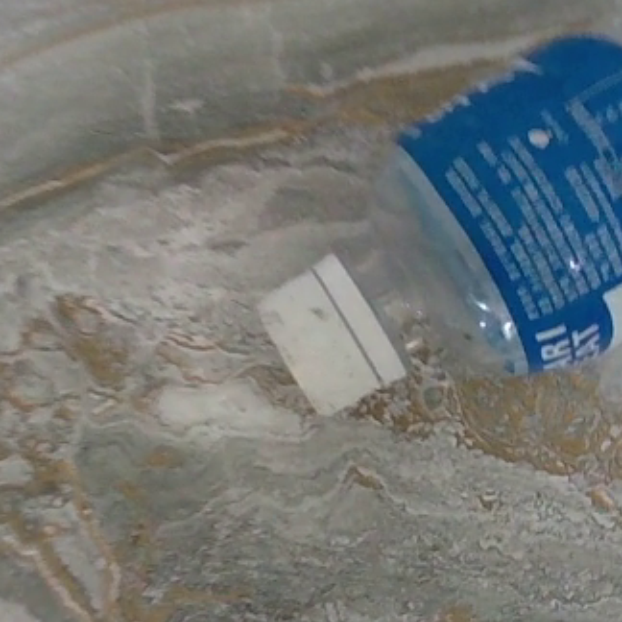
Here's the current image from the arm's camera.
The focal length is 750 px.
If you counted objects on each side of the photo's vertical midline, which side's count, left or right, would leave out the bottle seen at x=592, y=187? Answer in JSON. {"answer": "left"}
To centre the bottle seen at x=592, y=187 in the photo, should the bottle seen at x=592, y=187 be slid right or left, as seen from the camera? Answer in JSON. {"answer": "left"}
